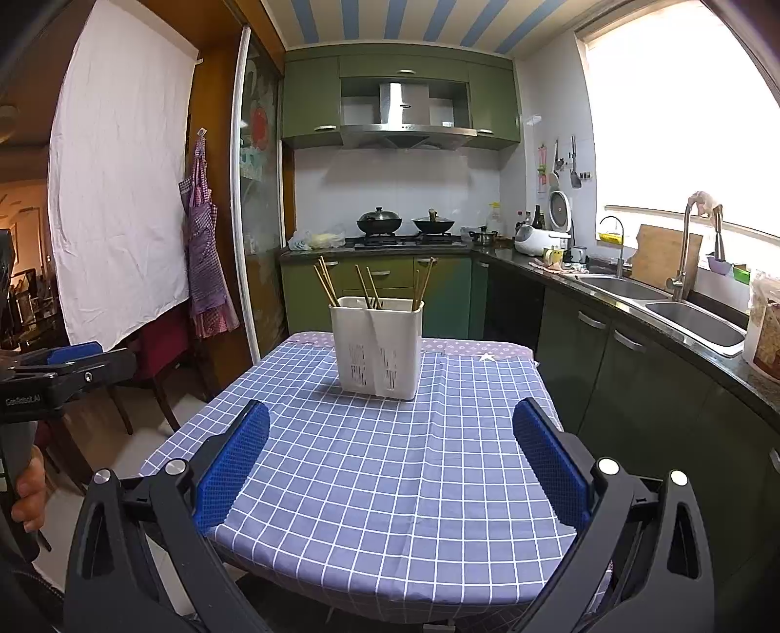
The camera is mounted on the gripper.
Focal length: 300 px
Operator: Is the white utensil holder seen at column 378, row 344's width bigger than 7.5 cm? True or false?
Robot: true
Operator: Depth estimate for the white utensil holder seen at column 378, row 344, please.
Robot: 47.0 cm.
